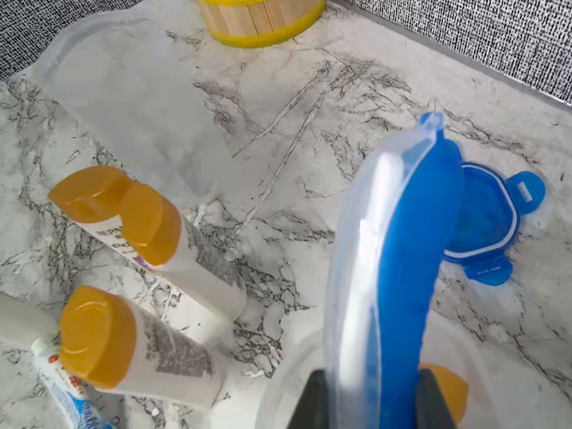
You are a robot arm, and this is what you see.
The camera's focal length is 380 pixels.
[request] How far does the spot at 432,104 lie from the point of view of this shot?
[reply] 13.7 inches
[request] What is the depth value of the spot at 481,230?
[reply] 10.5 inches
[request] What's the distance from my viewpoint to the spot at 158,314?
[reply] 12.8 inches
[request] Measure the spot at 169,397 to the spot at 53,304, straight line.
[reply] 7.0 inches
[request] How far away from the viewer does the spot at 53,304 sit?
[reply] 14.2 inches
[request] Distance from camera to the spot at 271,10: does it exceed 7.4 inches? Return a boolean.
[reply] true
[request] Distance of the spot at 169,397 from the lens?
[reply] 9.1 inches
[request] Tell me the distance from the viewpoint to the spot at 27,348.
[reply] 13.2 inches
